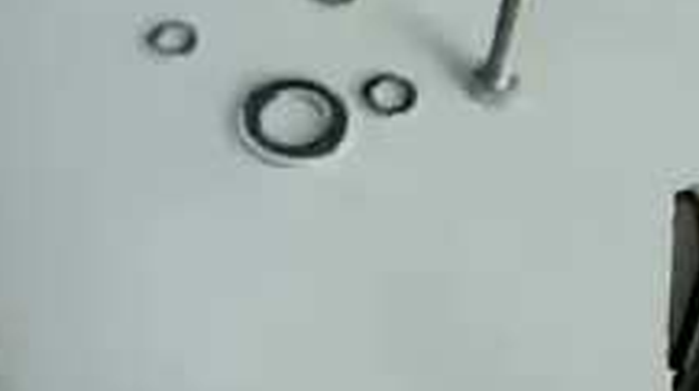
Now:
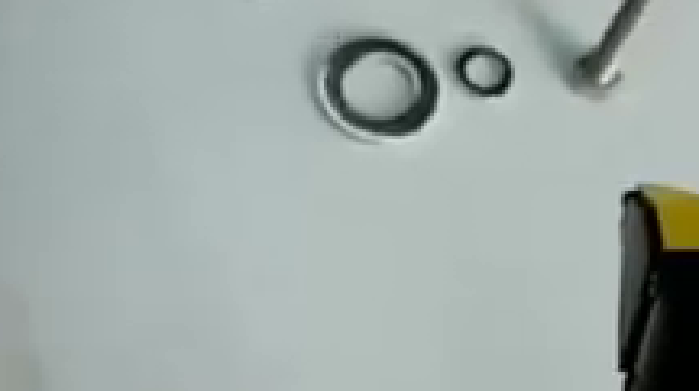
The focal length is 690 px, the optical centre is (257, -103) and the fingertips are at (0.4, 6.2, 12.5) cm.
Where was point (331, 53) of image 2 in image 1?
[246, 96]
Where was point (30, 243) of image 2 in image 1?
out of view
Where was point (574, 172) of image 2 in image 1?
[483, 171]
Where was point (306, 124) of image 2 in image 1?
[228, 157]
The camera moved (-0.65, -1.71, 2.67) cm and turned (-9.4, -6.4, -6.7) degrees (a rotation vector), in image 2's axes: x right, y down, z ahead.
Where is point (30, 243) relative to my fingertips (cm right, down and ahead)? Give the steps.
Same point in image 1: out of view, so can't triangulate
Depth ≈ 15.8 cm
Right of the camera ≈ -6.0 cm
Down from the camera ≈ 9.1 cm
Offset = (right, down, depth) - fingertips = (-6.0, 9.1, 15.8) - (0.4, 6.2, 12.5) = (-6.4, 2.9, 3.3) cm
Between the fingers? no
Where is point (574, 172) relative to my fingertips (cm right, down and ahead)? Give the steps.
Same point in image 1: (483, 171)
Lens distortion: too large to triangulate
Depth ≈ 16.9 cm
Right of the camera ≈ 9.0 cm
Down from the camera ≈ 7.8 cm
Offset = (right, down, depth) - fingertips = (9.0, 7.8, 16.9) - (0.4, 6.2, 12.5) = (8.6, 1.6, 4.4) cm
Between the fingers? no
